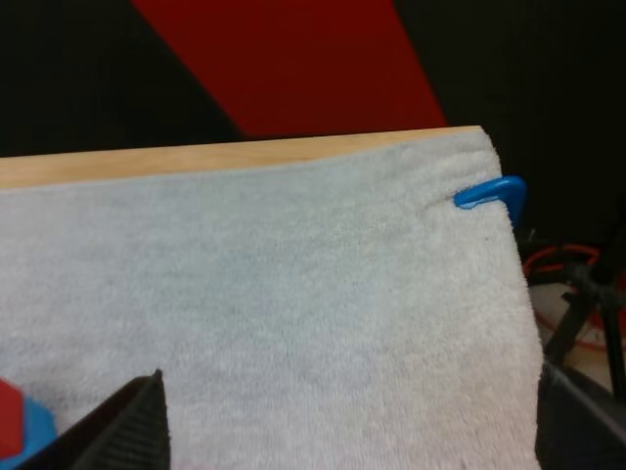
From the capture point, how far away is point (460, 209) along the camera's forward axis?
0.46 m

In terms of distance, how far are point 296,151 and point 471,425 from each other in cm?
25.9

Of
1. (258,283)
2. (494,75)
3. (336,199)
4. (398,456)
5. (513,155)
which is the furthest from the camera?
(513,155)

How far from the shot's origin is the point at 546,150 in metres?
0.98

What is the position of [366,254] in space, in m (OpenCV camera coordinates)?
(0.034, 0.007, 0.444)

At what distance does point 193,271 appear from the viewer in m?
0.44

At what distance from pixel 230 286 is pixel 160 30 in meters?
0.46

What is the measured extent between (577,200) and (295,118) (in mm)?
557

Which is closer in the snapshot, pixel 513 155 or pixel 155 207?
pixel 155 207

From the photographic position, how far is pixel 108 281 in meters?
0.44

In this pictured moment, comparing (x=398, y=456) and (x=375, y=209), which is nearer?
(x=398, y=456)

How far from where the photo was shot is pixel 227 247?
1.489 feet

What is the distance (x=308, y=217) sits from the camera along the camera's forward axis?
46.5cm

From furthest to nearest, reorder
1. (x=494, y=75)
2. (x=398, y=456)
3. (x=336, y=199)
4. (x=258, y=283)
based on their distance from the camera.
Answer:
(x=494, y=75) → (x=336, y=199) → (x=258, y=283) → (x=398, y=456)

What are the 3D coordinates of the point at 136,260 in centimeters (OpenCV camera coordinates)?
(-13.9, 1.3, 45.2)

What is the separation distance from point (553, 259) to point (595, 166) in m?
0.22

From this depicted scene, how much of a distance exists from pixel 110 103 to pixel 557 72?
632mm

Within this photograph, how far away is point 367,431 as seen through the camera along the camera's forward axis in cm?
37.3

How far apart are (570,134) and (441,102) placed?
235 mm

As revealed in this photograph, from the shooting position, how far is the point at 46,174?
505 millimetres

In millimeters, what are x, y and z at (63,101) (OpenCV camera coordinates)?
(-356, -198, 833)

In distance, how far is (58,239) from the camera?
467 mm

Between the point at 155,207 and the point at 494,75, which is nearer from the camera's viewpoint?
the point at 155,207
